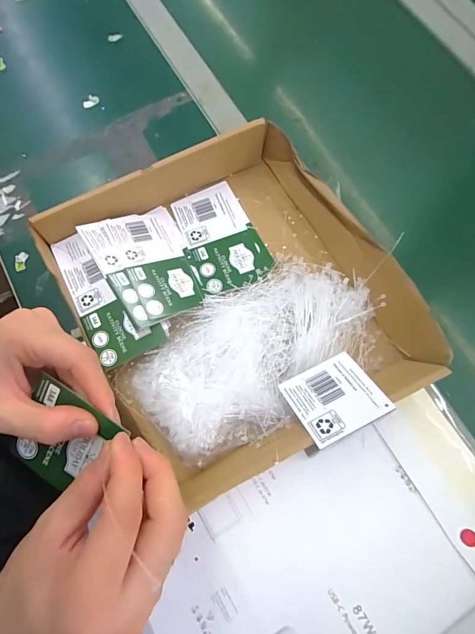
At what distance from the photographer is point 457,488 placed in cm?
33.0

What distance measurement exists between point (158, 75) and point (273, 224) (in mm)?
275

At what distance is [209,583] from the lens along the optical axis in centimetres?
28.9

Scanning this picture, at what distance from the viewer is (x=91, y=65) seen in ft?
1.584

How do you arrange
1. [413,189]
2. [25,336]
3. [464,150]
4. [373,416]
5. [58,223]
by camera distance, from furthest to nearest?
[413,189] → [464,150] → [58,223] → [373,416] → [25,336]

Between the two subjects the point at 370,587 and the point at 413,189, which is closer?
the point at 370,587

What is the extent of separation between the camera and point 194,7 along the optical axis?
1.542 meters

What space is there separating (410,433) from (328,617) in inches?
6.87

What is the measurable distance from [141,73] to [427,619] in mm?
671

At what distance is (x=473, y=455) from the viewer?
34.4cm

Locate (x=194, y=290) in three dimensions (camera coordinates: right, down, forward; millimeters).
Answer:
(-49, -25, 360)

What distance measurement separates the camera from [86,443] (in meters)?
0.203

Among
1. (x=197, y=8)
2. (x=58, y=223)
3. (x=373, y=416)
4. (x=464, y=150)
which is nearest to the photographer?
(x=373, y=416)

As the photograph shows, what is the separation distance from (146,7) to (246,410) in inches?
23.46

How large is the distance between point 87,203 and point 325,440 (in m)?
0.316

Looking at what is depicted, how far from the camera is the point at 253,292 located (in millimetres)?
339

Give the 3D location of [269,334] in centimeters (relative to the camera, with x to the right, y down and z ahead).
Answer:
(2.6, 1.8, 32.6)

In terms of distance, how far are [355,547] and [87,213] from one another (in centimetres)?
41.3

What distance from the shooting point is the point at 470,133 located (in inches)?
22.29

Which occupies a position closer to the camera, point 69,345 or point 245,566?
point 69,345

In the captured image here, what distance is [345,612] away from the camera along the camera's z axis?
0.292m

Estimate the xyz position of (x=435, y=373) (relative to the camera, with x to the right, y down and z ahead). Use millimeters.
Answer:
(161, 49, 304)

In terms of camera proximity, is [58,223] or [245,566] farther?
[58,223]
